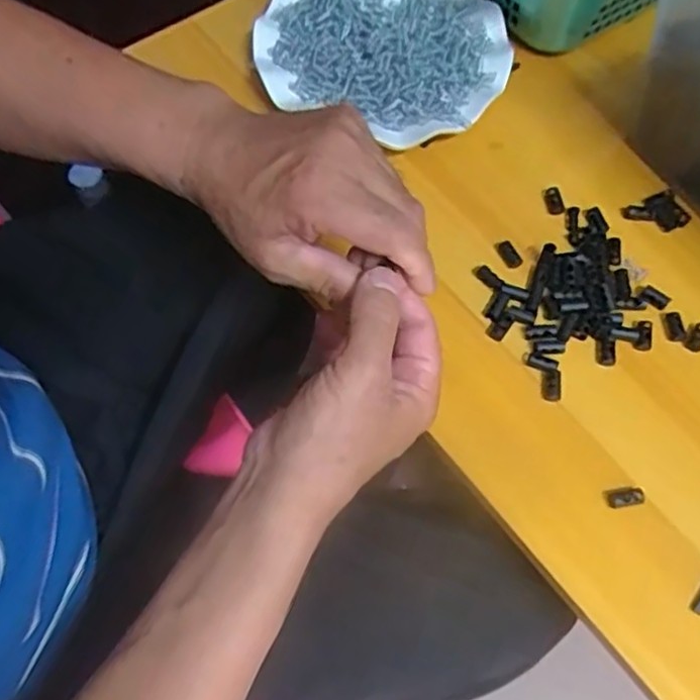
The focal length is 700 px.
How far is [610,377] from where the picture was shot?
427mm

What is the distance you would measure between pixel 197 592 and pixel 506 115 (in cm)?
40.1

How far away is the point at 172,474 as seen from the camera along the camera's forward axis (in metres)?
0.56

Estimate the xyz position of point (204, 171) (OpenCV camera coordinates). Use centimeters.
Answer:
(-7.1, -8.7, 34.9)

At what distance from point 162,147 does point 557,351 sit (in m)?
0.26

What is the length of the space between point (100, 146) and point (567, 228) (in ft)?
0.97

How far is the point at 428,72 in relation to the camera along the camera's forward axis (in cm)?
50.8

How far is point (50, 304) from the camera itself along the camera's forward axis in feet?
1.68

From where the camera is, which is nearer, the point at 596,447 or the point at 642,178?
the point at 596,447

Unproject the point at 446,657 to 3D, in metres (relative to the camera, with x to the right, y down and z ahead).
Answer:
(0.060, 0.189, 0.417)

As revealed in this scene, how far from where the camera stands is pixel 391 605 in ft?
1.39

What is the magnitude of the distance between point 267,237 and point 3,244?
11.08 inches

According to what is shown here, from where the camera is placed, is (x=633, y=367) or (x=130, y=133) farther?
(x=633, y=367)

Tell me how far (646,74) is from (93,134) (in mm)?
361

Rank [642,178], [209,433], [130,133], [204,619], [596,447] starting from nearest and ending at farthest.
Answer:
[204,619], [130,133], [596,447], [642,178], [209,433]

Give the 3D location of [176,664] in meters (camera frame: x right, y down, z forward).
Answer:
(-0.074, 0.134, 0.292)

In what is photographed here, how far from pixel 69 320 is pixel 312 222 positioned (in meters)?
0.27

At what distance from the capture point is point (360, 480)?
31.3 cm

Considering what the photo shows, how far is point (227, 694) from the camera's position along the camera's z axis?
284 mm

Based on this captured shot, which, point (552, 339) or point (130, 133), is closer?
point (130, 133)

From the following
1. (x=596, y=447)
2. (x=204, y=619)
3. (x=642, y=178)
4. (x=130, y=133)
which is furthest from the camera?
(x=642, y=178)

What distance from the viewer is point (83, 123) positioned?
37.0 centimetres

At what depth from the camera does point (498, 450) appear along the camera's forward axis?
40.7 centimetres
